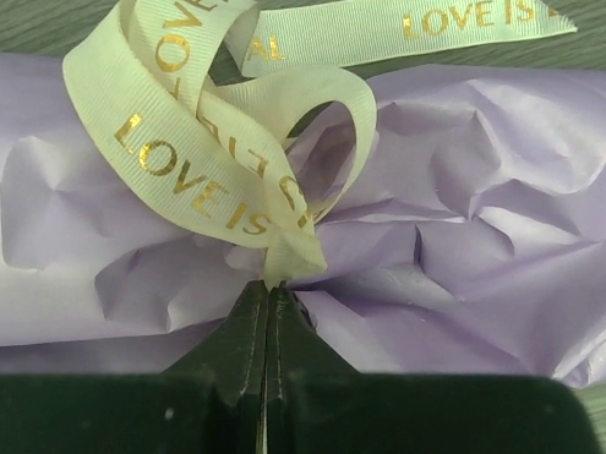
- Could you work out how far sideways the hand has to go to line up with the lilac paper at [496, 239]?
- Right by 81 mm.
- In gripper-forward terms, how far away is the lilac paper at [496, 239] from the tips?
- Approximately 27 mm.
